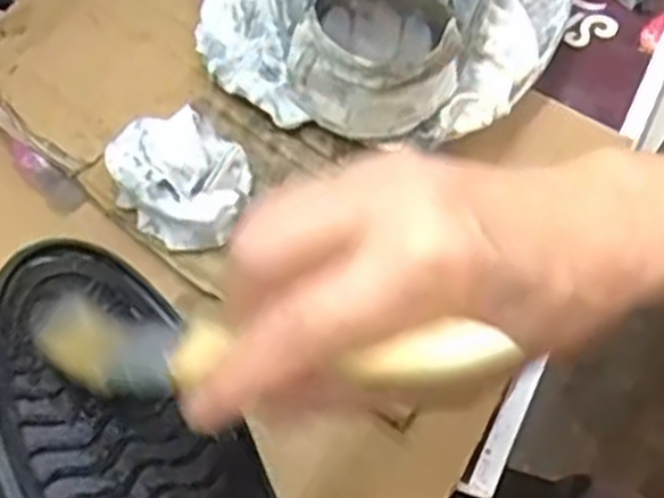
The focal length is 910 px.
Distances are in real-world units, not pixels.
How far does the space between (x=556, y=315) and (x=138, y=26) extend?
0.310 m

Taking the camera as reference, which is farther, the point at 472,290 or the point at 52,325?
the point at 52,325

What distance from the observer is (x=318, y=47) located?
40.5cm

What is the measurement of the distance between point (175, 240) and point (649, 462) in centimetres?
98.8

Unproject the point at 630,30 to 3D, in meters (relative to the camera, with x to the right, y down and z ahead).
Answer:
(0.167, -0.123, 0.509)

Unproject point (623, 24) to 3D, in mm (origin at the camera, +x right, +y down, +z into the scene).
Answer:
(164, -126, 509)

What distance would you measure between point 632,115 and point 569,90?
37 mm

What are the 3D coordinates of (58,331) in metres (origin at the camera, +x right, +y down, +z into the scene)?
(-0.085, 0.026, 0.288)

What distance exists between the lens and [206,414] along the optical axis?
24.9 cm

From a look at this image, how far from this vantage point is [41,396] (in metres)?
0.275

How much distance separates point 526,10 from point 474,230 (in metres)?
0.269

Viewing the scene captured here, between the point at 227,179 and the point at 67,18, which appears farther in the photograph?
the point at 67,18

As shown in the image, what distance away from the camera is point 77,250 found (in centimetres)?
31.3

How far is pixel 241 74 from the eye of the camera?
0.444 metres

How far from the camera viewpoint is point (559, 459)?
1.190m

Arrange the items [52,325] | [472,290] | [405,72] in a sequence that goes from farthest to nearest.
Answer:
[405,72] → [52,325] → [472,290]

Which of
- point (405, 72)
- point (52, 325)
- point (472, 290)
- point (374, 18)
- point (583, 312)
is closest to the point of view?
point (472, 290)

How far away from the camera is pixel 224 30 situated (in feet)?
1.496

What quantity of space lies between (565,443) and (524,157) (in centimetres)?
81.4

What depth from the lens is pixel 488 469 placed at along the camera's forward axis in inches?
15.57

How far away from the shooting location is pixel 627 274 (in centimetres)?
26.3

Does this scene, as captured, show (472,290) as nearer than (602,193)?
Yes
